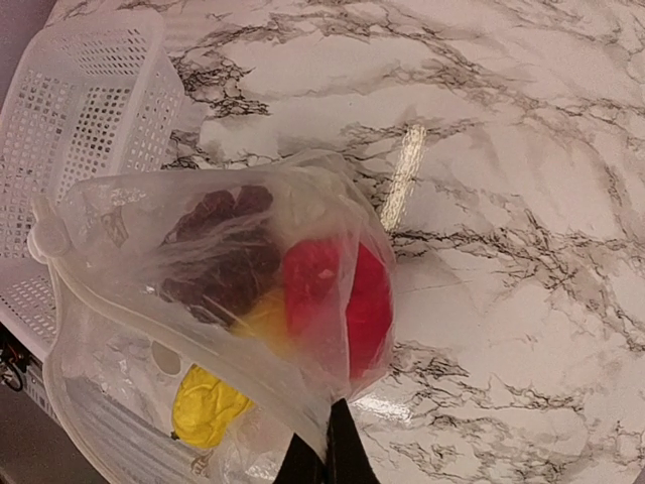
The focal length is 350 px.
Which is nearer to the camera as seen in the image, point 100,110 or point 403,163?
point 403,163

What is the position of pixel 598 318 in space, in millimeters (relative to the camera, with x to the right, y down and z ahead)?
(270, 75, 248)

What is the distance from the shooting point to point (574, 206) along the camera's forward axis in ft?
0.840

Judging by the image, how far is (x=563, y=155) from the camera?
258 millimetres

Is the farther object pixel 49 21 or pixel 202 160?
pixel 49 21

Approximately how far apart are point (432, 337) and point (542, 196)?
0.530 feet

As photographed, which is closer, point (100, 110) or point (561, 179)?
point (561, 179)

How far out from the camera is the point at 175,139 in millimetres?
347

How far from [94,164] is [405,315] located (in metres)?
0.398

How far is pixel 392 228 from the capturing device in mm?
295

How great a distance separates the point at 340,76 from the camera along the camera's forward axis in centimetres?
30.6

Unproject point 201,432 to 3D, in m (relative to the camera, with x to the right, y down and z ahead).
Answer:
(-0.071, 0.121, 0.189)

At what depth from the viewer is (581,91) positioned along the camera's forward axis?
0.825ft

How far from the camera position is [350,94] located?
0.304m

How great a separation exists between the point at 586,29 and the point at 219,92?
409 millimetres

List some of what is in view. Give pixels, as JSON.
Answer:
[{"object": "zipper strip", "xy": [172, 327]}]

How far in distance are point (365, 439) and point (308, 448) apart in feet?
0.903

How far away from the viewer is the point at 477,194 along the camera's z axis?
278 millimetres
